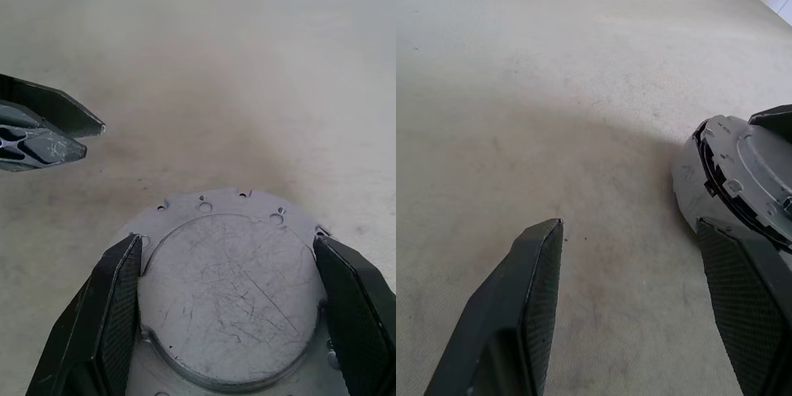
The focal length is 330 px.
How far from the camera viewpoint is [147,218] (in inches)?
4.43

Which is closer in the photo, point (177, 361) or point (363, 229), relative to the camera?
point (177, 361)

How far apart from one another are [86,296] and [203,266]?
37 mm

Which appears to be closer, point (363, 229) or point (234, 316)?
point (234, 316)

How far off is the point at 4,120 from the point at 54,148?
0.02 meters

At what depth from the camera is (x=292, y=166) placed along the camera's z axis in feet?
0.51

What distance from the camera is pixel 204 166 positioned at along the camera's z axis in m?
0.16

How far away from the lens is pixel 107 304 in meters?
0.07

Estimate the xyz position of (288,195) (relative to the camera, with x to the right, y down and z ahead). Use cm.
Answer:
(4.0, -0.1, 14.6)

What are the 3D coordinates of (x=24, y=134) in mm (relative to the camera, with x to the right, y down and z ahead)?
(-60, -22, 111)

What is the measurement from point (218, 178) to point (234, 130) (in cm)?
3.3

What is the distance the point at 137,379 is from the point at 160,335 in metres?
0.01

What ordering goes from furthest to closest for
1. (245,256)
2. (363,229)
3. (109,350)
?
(363,229) → (245,256) → (109,350)

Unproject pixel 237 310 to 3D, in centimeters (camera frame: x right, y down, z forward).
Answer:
(1.1, 3.1, 8.8)

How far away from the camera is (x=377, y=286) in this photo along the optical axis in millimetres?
74

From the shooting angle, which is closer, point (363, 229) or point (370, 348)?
point (370, 348)

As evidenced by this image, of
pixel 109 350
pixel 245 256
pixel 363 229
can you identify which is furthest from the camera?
pixel 363 229

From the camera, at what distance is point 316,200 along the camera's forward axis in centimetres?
14.3

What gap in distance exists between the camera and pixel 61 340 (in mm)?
64

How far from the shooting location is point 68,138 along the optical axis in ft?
0.40

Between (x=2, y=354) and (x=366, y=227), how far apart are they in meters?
0.14

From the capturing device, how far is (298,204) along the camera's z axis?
0.468ft

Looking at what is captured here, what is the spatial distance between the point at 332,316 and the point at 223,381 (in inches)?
1.34
